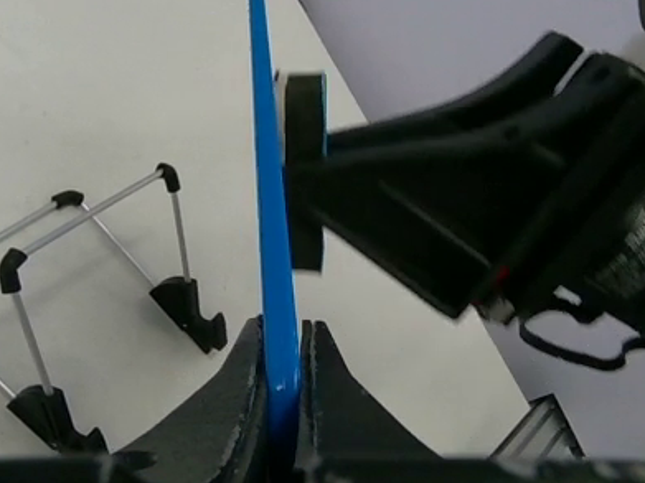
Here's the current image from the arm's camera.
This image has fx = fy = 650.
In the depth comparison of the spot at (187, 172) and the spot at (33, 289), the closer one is the spot at (33, 289).
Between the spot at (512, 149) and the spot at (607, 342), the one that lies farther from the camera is the spot at (607, 342).
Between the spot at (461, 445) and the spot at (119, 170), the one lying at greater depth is the spot at (461, 445).
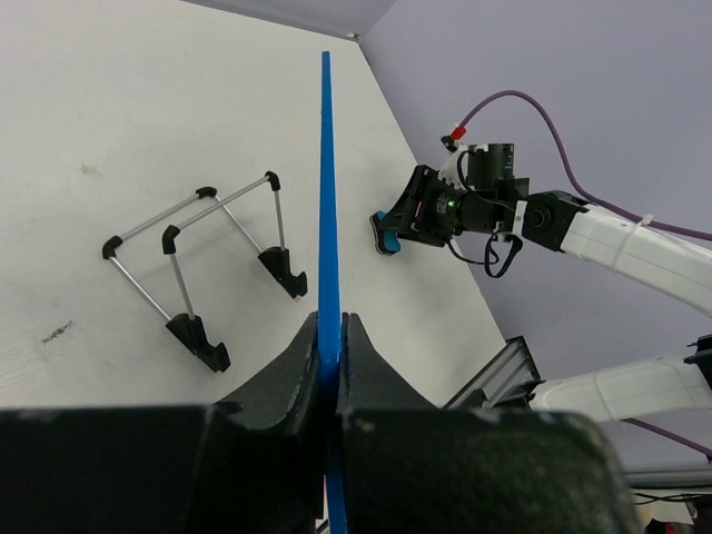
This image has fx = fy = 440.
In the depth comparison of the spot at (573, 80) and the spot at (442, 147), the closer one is the spot at (573, 80).
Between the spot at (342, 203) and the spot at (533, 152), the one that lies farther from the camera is the spot at (533, 152).
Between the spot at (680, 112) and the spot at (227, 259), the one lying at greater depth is the spot at (680, 112).
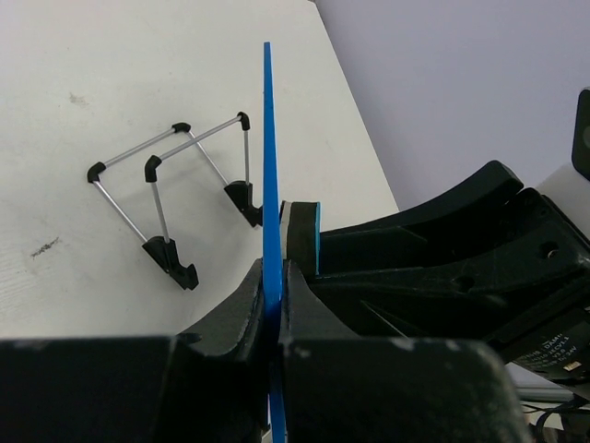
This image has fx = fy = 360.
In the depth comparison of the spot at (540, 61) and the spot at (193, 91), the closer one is the spot at (193, 91).
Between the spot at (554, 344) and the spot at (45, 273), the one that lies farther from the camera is the spot at (45, 273).
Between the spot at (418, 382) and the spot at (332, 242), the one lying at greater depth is the spot at (332, 242).
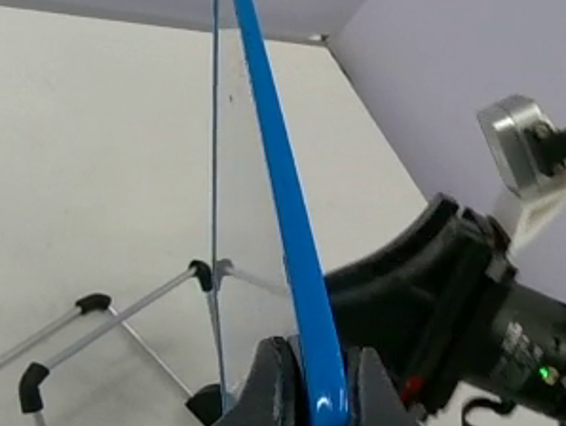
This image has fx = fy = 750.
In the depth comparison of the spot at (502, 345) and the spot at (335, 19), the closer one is the spot at (502, 345).
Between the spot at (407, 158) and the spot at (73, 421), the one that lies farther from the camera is the spot at (407, 158).
